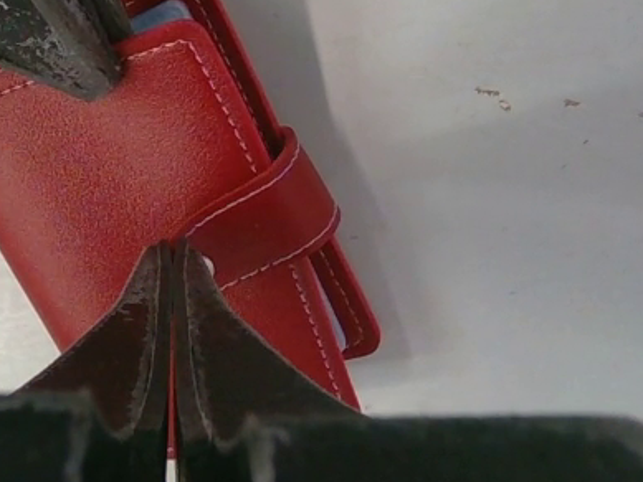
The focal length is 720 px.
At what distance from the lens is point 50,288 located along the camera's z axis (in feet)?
0.524

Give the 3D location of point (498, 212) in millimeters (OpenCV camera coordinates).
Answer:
(38, -7, 169)

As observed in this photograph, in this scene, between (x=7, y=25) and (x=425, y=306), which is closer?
(x=7, y=25)

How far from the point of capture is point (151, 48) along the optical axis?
0.421 feet

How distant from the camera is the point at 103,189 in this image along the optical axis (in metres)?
0.146

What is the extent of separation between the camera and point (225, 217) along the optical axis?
0.146 metres

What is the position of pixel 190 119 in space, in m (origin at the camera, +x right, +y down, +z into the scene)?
(-0.026, -0.024, 0.137)

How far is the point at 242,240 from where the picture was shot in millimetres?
149

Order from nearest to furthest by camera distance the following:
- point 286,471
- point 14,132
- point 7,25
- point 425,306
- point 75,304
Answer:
1. point 286,471
2. point 7,25
3. point 14,132
4. point 75,304
5. point 425,306

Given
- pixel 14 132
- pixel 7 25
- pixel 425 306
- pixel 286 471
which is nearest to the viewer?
pixel 286 471

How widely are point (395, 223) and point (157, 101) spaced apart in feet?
0.213

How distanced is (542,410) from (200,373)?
13.4 centimetres

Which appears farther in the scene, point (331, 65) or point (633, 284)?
point (633, 284)

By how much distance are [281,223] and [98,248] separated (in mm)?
41

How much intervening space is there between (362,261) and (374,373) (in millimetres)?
33

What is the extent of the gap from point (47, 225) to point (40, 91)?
0.103ft

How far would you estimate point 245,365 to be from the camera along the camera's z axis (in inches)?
3.40

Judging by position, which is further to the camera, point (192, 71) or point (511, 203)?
point (511, 203)

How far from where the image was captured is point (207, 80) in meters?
0.132

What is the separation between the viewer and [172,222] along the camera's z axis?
149 mm

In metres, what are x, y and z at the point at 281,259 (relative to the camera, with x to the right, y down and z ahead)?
(-0.009, 0.004, 0.152)

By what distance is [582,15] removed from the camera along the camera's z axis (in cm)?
14.8

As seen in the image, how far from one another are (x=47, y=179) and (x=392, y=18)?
0.080 m
